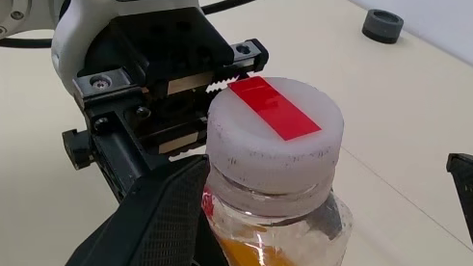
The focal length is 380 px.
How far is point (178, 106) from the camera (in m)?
0.153
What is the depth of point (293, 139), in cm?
10.4
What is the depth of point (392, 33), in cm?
62.0
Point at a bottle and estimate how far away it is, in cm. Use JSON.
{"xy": [279, 222], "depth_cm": 11.3}
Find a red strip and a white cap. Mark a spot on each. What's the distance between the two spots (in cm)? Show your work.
Red strip: at (290, 122), depth ≈ 11.1 cm
White cap: at (245, 148), depth ≈ 10.2 cm
Gap across the image ≈ 1.4 cm
Depth gap = 11.1 - 10.2 = 0.9 cm
Total distance = √(gap across the image² + depth gap²) = √(1.4² + 0.9²) = 1.7 cm
